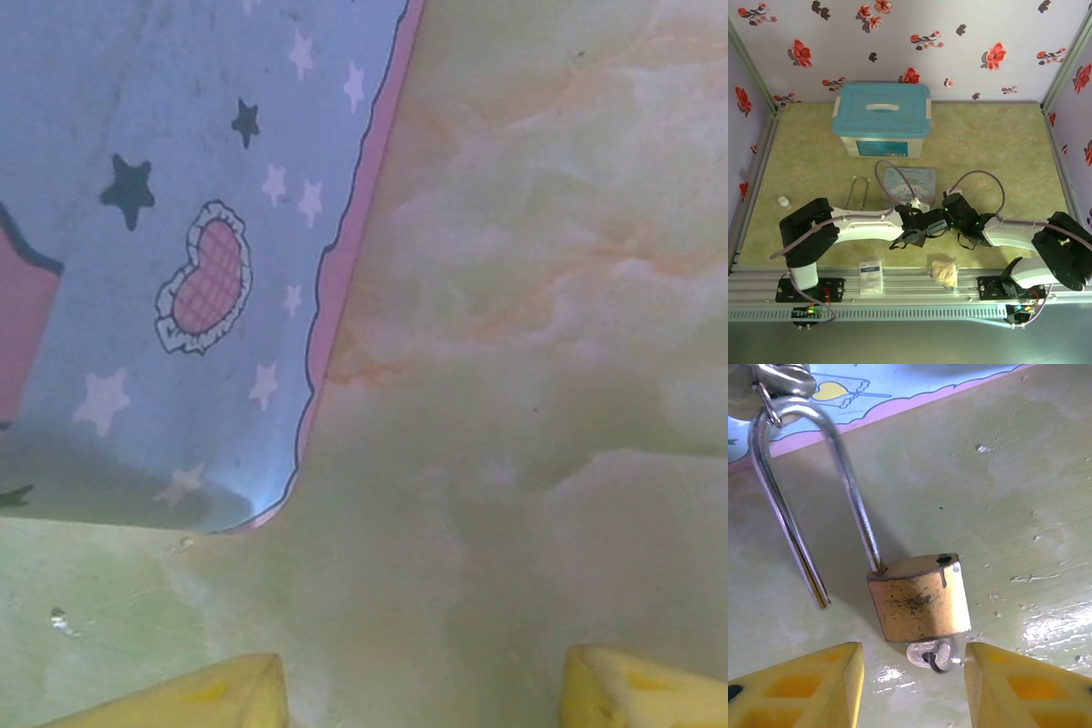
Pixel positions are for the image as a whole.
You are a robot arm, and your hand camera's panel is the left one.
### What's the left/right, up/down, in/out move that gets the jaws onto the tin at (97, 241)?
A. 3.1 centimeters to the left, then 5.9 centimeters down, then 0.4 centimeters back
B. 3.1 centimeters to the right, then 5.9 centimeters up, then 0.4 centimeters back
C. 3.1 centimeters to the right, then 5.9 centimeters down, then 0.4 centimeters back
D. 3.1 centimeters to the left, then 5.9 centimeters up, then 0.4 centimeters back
D.

